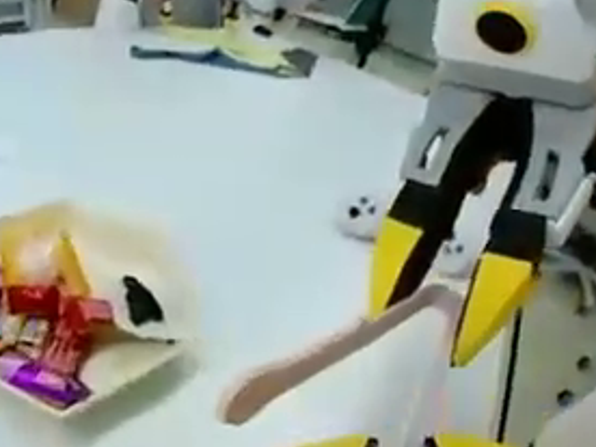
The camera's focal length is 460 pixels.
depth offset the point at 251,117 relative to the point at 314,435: 528 mm
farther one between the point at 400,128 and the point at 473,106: the point at 400,128
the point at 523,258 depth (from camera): 163 mm
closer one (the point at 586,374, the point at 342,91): the point at 342,91
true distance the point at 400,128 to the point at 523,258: 994 mm
